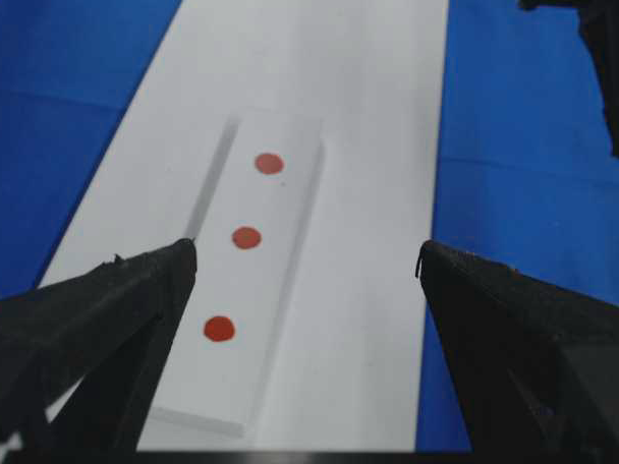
From the viewpoint of this photo, the spot at pixel (x=481, y=120) is 48.6 centimeters away.
The image puts the spot at pixel (x=486, y=415) at a depth of 12.6 centimeters.
Of the two, the spot at pixel (x=120, y=32) and the spot at pixel (x=389, y=186), the farther is the spot at pixel (x=120, y=32).
The nearer to the camera, of the spot at pixel (x=107, y=423) and the spot at pixel (x=327, y=169), is the spot at pixel (x=107, y=423).
The spot at pixel (x=486, y=415) lies at a distance from the spot at pixel (x=36, y=237) of about 33.9 centimeters.
